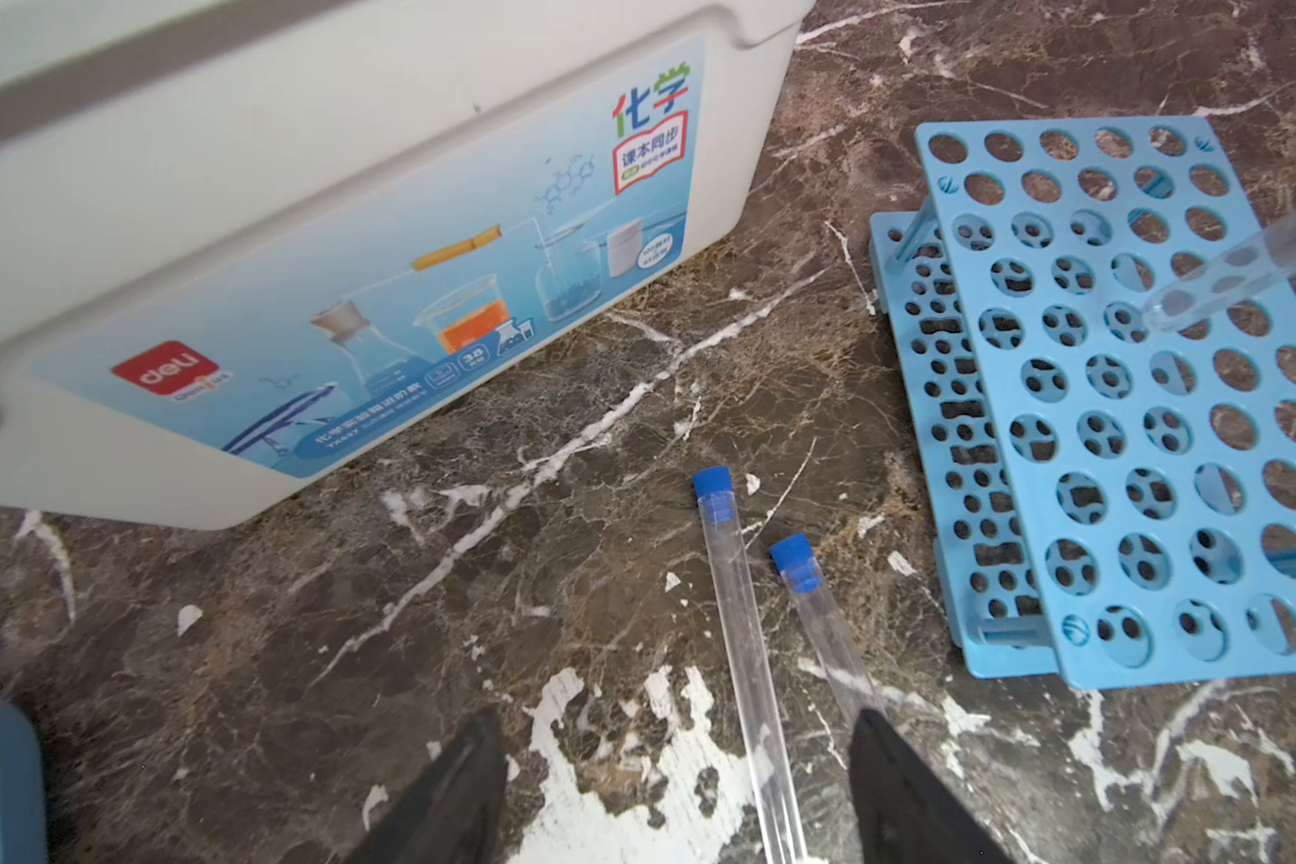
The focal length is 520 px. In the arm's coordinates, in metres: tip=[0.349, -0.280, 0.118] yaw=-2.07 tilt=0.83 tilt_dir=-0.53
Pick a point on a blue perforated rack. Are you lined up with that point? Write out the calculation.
Blue perforated rack: at (1170, 462)
Going straight down, the gripper lands at: (661, 698)
Gap right in the image ≈ 0.167 m
Gap up in the image ≈ 0.067 m
Image right, in the arm's axes = (cos(yaw), sin(yaw)) = (cos(-2.07), sin(-2.07)) = (-0.479, -0.878)
Image up, in the arm's axes = (-sin(yaw), cos(yaw)) = (0.878, -0.479)
Move = gap right × image right + gap up × image up = 0.167 × (-0.479, -0.878) + 0.067 × (0.878, -0.479) = (-0.021, -0.179) m
Target = tip + move = (0.349, -0.280) + (-0.021, -0.179) = (0.328, -0.459) m
Distance to move = √((-0.021)² + (-0.179)²) = 0.180 m
Lined up (within 0.02 m)? 0.180 ≥ 0.02, so no
